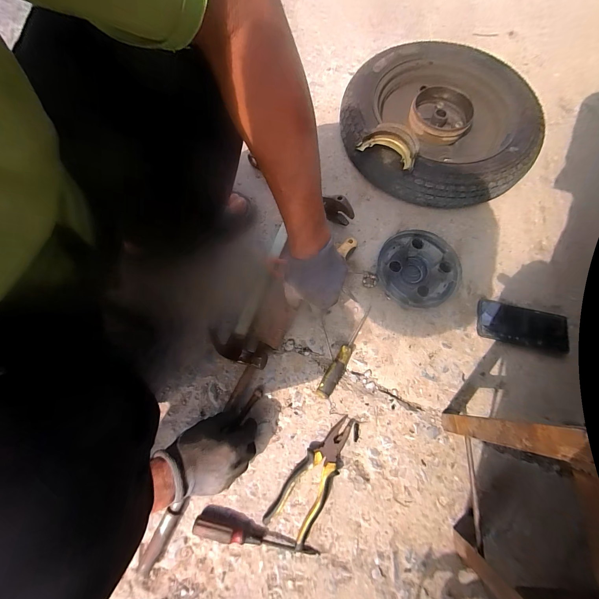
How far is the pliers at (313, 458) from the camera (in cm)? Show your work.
Edges: (350, 418), (294, 551)
Actual size parallel to the image plane ~ 23.8 cm
Apparent size = sqrt((350 - 294)**2 + (551 - 418)**2) = 144 px
Focal length ~ 280 px
Depth = focal length * actual size / apparent size = 280 * 23.8 / 144 = 46.3 cm
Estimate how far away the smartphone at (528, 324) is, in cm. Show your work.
Edges: (476, 317), (568, 337)
Actual size parallel to the image plane ~ 18.3 cm
Apparent size = sqrt((568 - 476)**2 + (337 - 317)**2) = 94 px
Depth = focal length * actual size / apparent size = 280 * 18.3 / 94 = 54.5 cm
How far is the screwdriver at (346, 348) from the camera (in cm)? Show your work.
Edges: (369, 309), (318, 395)
Actual size parallel to the image plane ~ 18.7 cm
Apparent size = sqrt((369 - 318)**2 + (395 - 309)**2) = 100 px
Depth = focal length * actual size / apparent size = 280 * 18.7 / 100 = 52.4 cm
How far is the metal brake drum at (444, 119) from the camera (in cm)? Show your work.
Edges: (408, 115), (474, 115)
Actual size parallel to the image plane ~ 15.5 cm
Apparent size = 474 - 408 = 66 px
Depth = focal length * actual size / apparent size = 280 * 15.5 / 66 = 65.8 cm
